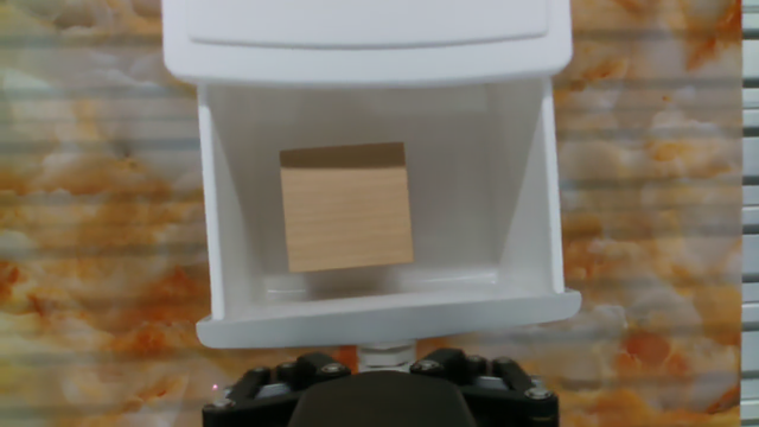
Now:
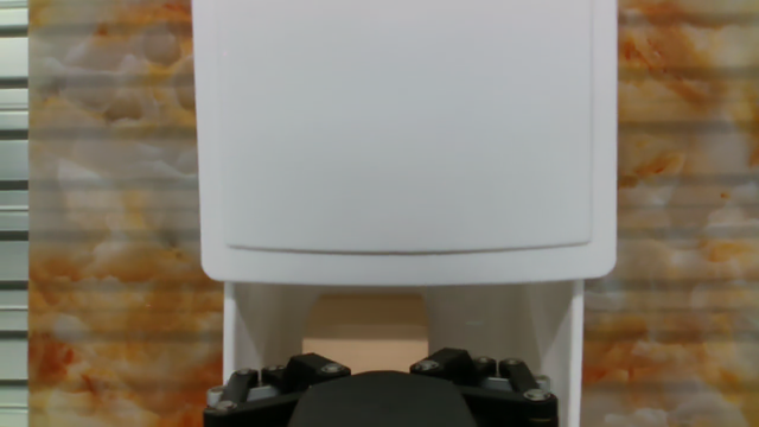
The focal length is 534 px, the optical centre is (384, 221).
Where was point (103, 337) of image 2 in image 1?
[52, 253]
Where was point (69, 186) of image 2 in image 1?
[16, 96]
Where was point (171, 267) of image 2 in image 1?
[125, 178]
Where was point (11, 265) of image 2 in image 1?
out of view
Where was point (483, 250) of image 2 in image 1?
[448, 43]
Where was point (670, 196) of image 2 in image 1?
[616, 99]
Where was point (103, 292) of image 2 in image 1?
[52, 206]
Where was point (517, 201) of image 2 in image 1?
out of view
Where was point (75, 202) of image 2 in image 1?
[23, 112]
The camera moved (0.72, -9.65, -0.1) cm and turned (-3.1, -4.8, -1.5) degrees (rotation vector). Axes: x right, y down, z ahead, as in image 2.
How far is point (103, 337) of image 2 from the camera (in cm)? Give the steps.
In image 1: (52, 253)
Lens distortion: small
Corrected for the turn = (52, 253) rotated by (3.1, 4.8, 1.5) degrees = (111, 216)
Parallax in y = 216 - 337 = -121 px
Pixels from centre = 216 - 221 = -5 px
Depth = (focal length × move down - pixels from centre × move ahead) / parallax = (534 × (-9.65) - (-5) × (-0.1)) / (-121) = (-5153.1 - 0.5) / (-121) = -5153.6 / (-121) = 42.6 cm
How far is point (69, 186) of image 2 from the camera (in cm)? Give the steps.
In image 1: (16, 96)
Lens distortion: small
Corrected for the turn = (16, 96) rotated by (3.1, 4.8, 1.5) degrees = (77, 64)
Parallax in y = 64 - 186 = -122 px
Pixels from centre = 64 - 221 = -157 px
Depth = (focal length × move down - pixels from centre × move ahead) / parallax = (534 × (-9.65) - (-157) × (-0.1)) / (-122) = (-5153.1 - 15.7) / (-122) = -5168.8 / (-122) = 42.4 cm
